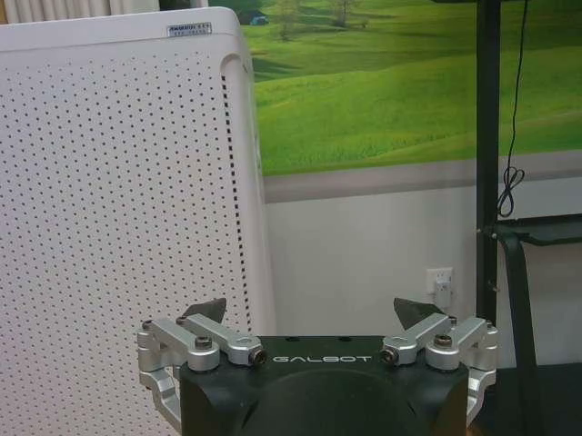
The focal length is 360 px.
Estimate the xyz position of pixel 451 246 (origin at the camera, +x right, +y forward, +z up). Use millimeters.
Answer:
(507, 1137, -77)

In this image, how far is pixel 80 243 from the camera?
2.009 feet

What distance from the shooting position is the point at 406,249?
44.90 inches

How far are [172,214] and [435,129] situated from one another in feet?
2.742

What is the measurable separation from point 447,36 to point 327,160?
0.496m

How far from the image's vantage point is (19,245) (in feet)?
2.013

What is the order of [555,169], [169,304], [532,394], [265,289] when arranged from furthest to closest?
[555,169], [532,394], [265,289], [169,304]

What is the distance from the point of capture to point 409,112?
1.071 metres

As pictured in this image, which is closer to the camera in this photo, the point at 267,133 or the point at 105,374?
the point at 105,374

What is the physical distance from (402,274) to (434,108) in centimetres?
52.3

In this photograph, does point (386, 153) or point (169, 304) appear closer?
point (169, 304)

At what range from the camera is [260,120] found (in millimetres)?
1075

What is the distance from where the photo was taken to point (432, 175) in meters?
1.101

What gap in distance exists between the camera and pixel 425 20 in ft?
3.375

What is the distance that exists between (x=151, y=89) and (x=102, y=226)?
244 mm

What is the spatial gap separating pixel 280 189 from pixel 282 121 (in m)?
0.206

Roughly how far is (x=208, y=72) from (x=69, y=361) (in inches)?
22.41

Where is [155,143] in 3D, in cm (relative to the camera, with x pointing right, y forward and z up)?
(-22.3, 58.6, 13.0)

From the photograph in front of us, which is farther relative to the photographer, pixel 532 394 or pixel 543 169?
pixel 543 169

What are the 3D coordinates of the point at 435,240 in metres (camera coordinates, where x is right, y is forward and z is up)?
(0.454, 1.134, -0.057)

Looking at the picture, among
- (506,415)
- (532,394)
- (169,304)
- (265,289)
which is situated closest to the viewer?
(169,304)

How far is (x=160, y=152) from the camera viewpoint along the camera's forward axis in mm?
588

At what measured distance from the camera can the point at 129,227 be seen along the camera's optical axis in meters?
0.607
